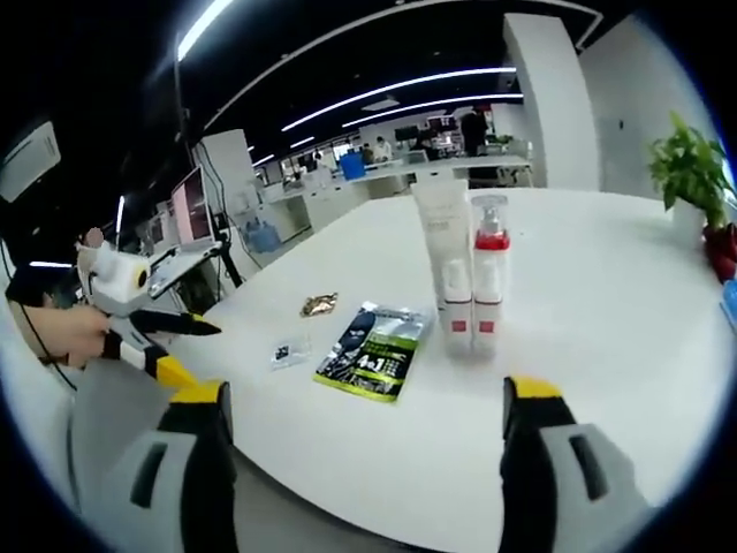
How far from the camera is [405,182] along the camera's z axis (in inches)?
162.95

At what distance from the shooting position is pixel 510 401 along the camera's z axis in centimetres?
7.2

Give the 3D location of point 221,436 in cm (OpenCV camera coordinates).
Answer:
(-5.3, 6.0, 6.2)

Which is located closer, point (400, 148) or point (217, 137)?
point (217, 137)

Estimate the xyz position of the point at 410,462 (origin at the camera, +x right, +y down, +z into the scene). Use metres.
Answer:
(0.038, 0.162, 0.160)

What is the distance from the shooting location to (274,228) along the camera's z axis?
351.1 cm

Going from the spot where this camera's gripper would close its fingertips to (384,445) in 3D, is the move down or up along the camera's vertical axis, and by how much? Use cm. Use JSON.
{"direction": "down", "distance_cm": 10.1}

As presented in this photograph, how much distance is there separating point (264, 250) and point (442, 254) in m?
3.676

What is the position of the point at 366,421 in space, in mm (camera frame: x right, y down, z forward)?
(1, 147, 211)

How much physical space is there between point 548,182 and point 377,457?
2.755 meters

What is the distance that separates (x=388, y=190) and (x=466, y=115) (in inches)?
77.98

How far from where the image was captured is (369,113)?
482.0 cm

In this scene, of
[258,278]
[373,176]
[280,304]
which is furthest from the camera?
[373,176]

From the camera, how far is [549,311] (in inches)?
10.26

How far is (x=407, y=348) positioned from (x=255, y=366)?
0.741 feet

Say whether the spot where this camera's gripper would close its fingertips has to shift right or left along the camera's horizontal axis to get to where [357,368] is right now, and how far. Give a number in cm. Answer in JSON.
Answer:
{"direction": "left", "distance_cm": 2.2}

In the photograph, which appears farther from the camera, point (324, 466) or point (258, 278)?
point (258, 278)

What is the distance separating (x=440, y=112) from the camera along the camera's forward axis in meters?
4.346

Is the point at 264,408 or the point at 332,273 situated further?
the point at 332,273

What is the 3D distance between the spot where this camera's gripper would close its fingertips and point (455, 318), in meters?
0.126

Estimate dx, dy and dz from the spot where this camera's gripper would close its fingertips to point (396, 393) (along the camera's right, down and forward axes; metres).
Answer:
(0.021, 0.070, 0.106)

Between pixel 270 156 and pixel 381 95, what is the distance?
3.010 m

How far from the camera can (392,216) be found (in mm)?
862

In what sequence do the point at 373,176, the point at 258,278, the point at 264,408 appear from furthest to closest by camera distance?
the point at 373,176
the point at 258,278
the point at 264,408

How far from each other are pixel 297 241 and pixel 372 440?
3604mm

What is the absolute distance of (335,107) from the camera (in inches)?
163.76

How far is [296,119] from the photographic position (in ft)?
14.270
